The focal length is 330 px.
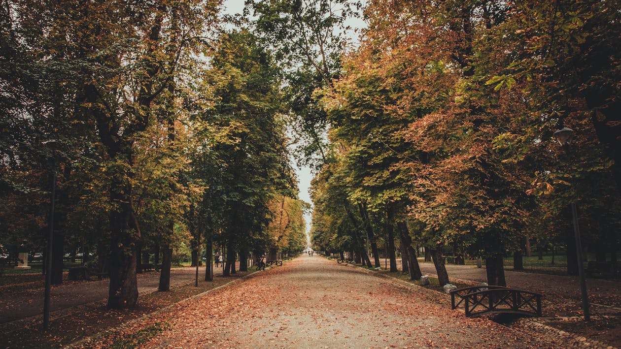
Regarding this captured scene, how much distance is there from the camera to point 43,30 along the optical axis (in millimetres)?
8859

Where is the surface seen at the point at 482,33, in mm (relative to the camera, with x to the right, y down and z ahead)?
(5219, -4298, 10117)

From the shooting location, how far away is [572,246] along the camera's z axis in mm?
20438

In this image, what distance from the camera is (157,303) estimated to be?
473 inches

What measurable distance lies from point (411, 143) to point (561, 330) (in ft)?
30.5

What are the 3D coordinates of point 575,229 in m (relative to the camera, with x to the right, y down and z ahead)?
(6.94, 1.43, 8.72)

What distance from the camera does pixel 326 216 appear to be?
42625mm

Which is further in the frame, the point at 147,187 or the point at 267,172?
the point at 267,172

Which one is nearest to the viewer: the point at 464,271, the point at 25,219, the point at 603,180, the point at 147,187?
the point at 603,180

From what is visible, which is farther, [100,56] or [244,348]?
[100,56]

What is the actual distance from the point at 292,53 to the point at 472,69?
49.8 feet

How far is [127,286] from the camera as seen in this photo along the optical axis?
34.9ft

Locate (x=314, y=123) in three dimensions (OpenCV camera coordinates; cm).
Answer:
(30, -366, 2377)

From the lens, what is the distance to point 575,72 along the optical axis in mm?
5473

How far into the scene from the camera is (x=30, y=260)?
41688 millimetres

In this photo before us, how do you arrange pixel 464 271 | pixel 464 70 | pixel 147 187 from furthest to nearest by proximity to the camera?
pixel 464 271 > pixel 147 187 > pixel 464 70

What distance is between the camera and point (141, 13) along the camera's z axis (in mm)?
10844

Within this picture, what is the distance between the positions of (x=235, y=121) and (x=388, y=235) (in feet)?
57.5

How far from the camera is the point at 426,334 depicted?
757 centimetres

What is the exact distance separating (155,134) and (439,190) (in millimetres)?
10061

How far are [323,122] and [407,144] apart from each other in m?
9.16

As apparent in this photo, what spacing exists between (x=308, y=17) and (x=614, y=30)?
19042mm
